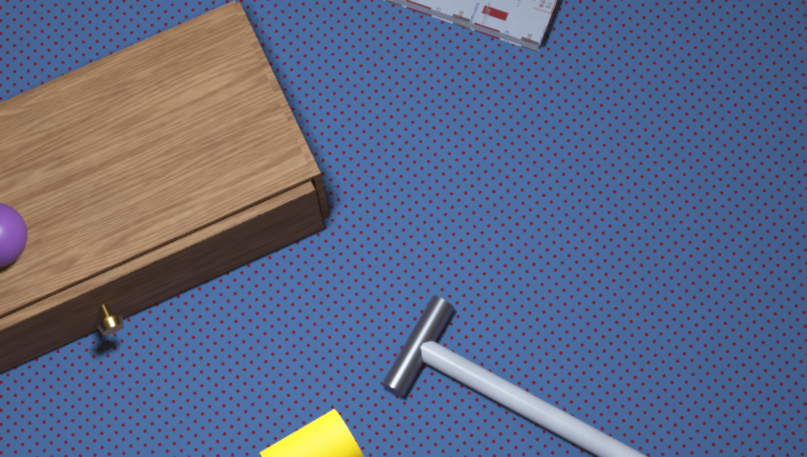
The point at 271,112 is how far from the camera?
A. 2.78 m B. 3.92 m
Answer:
A
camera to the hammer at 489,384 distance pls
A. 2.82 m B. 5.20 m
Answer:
A
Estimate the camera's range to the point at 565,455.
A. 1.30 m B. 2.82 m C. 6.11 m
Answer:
B
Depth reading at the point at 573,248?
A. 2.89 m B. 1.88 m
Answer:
A
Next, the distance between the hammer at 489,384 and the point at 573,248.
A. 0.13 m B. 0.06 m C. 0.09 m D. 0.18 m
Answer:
D
